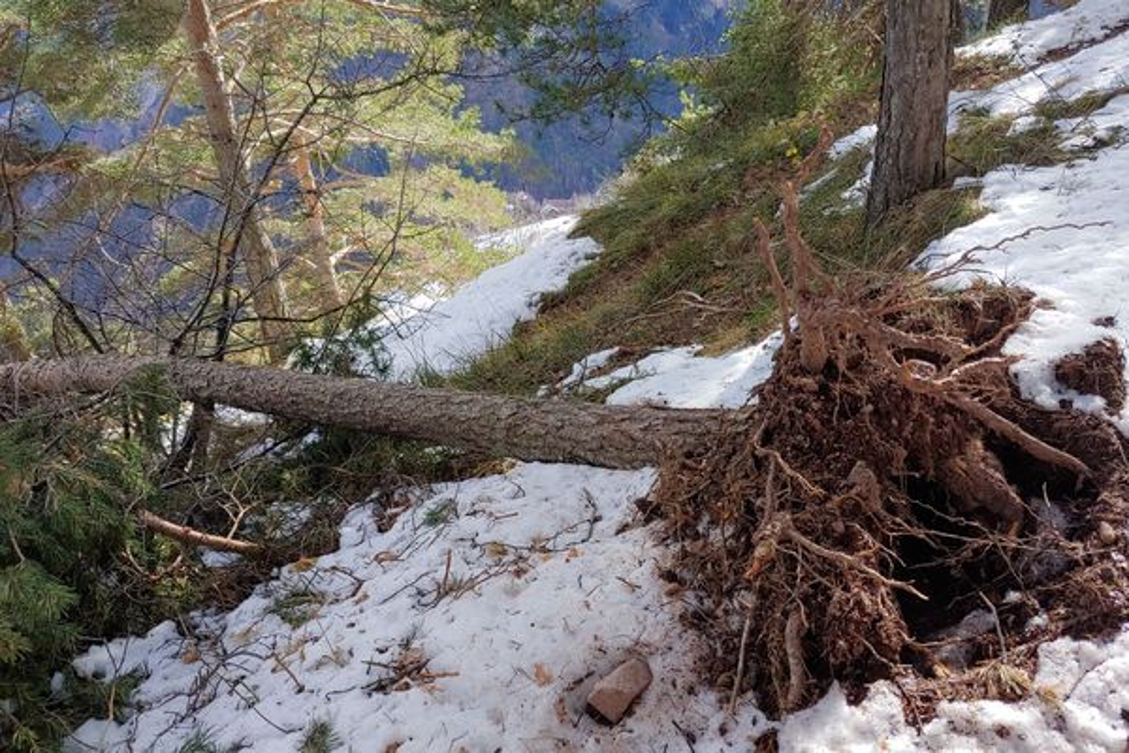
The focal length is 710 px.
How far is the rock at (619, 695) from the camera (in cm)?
202.7
